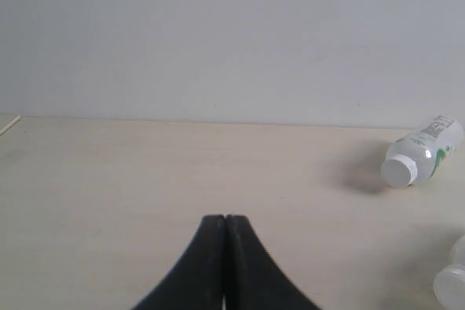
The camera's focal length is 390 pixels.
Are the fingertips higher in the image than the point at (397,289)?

Yes.

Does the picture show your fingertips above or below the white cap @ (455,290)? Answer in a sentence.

In the picture, the fingertips are above the white cap @ (455,290).

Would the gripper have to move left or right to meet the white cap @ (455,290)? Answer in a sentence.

To line up with the white cap @ (455,290), the gripper must shift right.

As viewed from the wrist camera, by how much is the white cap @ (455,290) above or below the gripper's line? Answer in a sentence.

According to the wrist camera, the white cap @ (455,290) sits relative to the claw's center line at 16.0 centimetres down.

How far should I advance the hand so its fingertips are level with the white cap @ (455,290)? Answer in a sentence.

Projected onto the approach axis, the distance from the fingertips to the white cap @ (455,290) comes to 16.0 centimetres.

